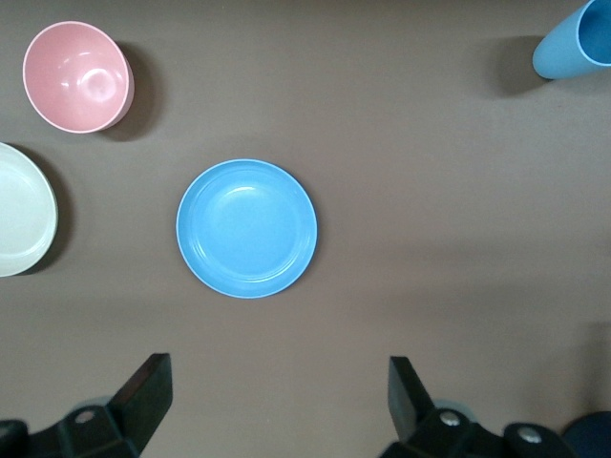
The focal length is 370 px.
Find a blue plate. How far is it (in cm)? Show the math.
Position in the image: (247, 229)
Endpoints: (176, 229), (318, 229)
Size in pixels = 318 - 176 = 142 px
Real size ≈ 20.2 cm
Depth = focal length × real size / size in pixels = 370 × 20.2 / 142 = 52.6 cm
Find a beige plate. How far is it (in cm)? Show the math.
Position in the image: (19, 210)
Endpoints: (29, 157), (29, 268)
Size in pixels = 268 - 157 = 111 px
Real size ≈ 16.0 cm
Depth = focal length × real size / size in pixels = 370 × 16.0 / 111 = 53.3 cm
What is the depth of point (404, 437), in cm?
11.8
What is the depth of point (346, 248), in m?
0.54
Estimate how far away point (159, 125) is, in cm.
52.3
